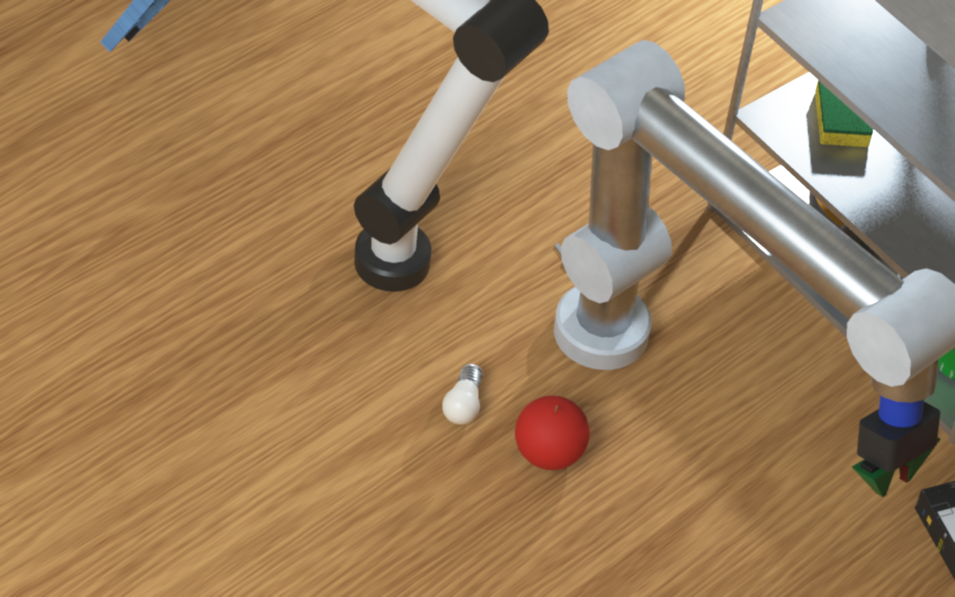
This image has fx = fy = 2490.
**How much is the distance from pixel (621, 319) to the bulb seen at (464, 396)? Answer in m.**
0.21

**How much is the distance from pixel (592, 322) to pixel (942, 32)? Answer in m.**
0.54

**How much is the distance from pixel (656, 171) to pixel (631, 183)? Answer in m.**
0.42

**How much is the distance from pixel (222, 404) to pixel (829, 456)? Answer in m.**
0.70

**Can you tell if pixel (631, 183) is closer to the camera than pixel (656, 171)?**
Yes

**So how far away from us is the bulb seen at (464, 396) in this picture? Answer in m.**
2.82

